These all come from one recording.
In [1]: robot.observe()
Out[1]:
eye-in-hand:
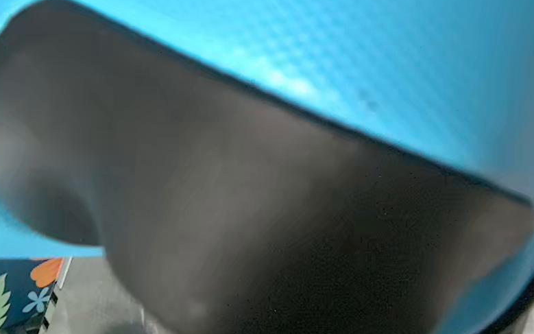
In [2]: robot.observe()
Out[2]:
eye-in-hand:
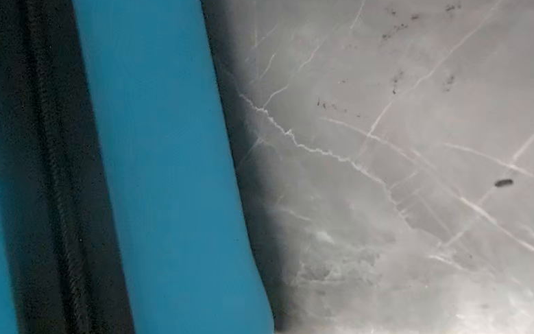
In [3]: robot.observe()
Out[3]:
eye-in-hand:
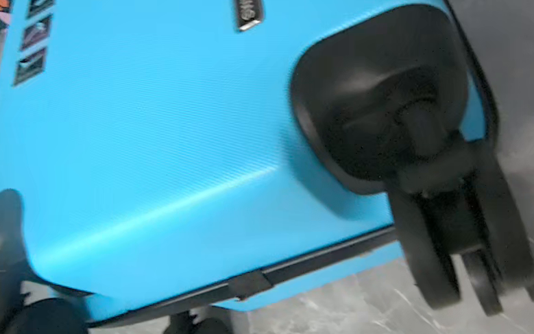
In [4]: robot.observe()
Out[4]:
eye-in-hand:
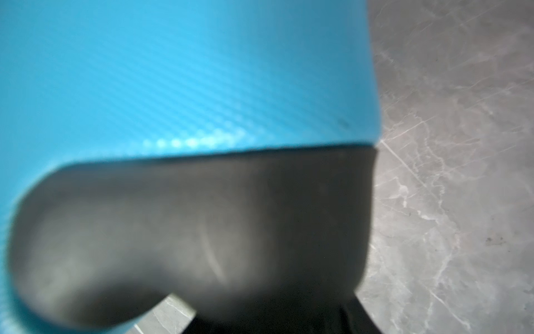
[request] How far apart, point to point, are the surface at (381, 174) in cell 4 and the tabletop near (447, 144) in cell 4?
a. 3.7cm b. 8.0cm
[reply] b
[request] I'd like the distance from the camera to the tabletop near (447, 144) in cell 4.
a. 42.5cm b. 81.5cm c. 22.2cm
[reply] c
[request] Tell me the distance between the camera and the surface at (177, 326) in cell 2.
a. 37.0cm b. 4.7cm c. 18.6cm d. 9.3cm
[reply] c
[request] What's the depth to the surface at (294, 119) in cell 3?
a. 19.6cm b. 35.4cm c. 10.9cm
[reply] a
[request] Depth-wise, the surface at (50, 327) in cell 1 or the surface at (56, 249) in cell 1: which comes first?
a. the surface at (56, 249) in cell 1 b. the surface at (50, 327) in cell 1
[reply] a
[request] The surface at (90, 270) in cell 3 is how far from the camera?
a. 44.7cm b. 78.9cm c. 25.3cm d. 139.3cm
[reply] c
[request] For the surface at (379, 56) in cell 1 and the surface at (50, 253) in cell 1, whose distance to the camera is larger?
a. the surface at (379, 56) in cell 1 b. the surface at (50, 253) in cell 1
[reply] b
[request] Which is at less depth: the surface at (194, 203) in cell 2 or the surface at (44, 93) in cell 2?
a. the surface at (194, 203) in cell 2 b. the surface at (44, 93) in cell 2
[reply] b
